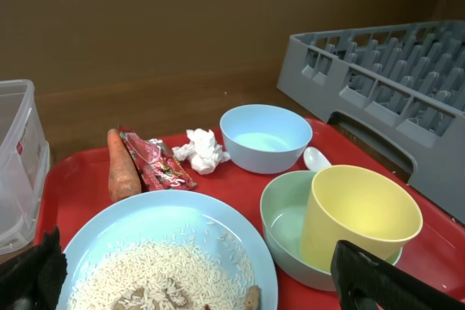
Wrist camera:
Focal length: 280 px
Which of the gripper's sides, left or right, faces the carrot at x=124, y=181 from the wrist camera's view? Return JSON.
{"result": "left"}
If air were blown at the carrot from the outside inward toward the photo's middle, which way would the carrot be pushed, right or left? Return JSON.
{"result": "right"}
